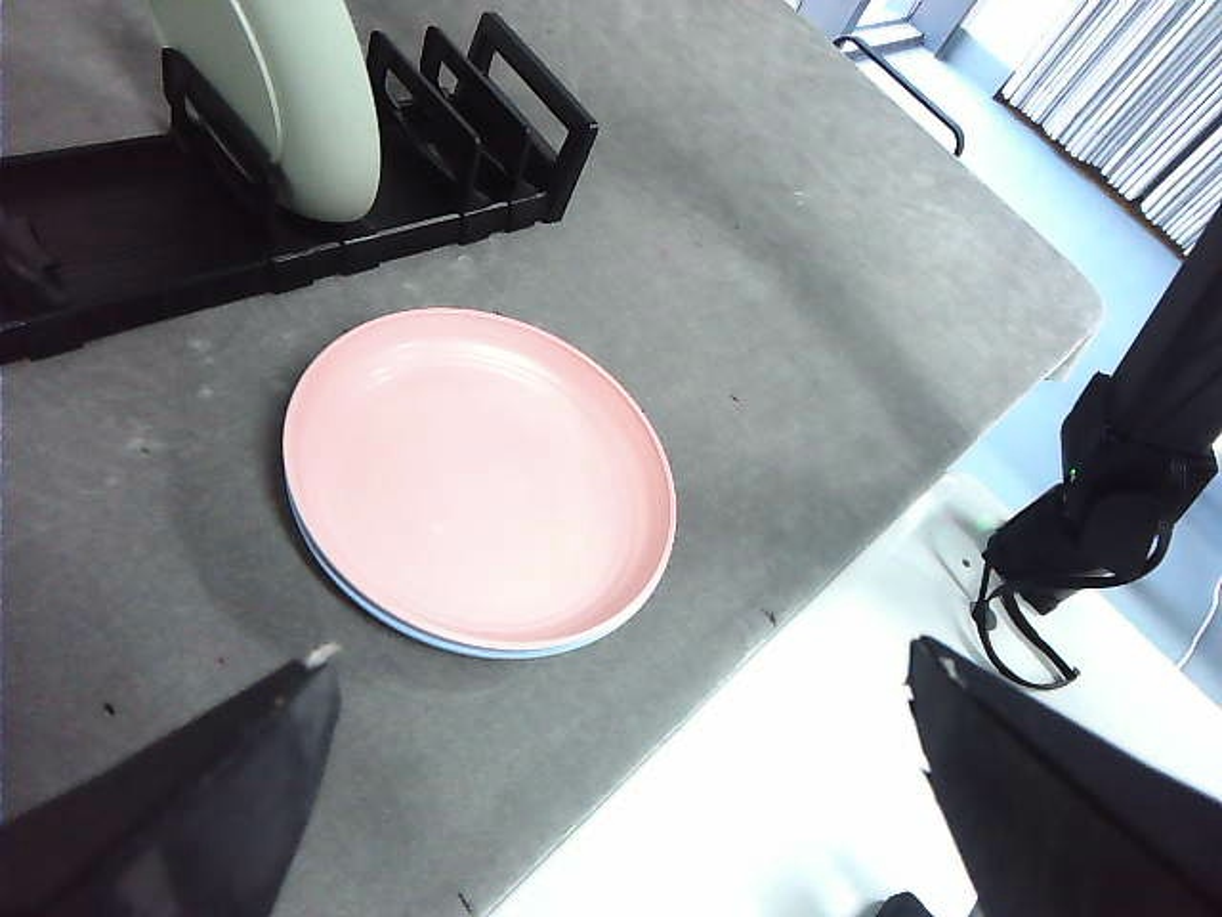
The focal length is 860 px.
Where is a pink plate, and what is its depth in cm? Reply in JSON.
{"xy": [482, 482], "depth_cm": 46.0}
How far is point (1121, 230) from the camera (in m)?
3.220
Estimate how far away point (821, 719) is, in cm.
46.9
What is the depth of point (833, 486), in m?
0.576
